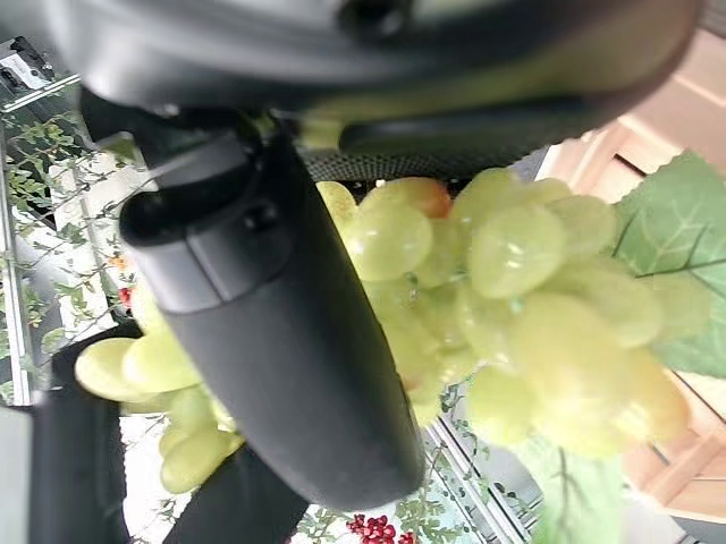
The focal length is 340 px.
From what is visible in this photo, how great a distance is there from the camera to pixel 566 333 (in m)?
0.09

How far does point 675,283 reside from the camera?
111 mm

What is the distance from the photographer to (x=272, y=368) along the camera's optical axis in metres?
0.07

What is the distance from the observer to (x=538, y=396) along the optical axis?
0.09 m

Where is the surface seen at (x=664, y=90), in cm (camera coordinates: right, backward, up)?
(23.0, -25.8, 14.6)

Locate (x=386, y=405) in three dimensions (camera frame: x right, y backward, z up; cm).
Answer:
(0.6, -8.1, -2.9)

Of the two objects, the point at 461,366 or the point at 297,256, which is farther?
the point at 461,366

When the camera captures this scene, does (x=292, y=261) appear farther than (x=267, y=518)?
No

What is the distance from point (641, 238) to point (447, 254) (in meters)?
0.08

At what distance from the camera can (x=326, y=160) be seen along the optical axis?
0.08 meters

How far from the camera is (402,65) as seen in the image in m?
0.05

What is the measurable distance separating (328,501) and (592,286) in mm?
89

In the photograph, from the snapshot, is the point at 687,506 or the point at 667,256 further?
the point at 687,506

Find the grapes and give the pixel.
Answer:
(498,295)

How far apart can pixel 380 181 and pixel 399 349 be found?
0.169ft

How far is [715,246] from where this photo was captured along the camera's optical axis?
0.369 ft

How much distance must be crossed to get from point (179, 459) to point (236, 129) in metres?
0.13

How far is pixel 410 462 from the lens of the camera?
9.2 centimetres
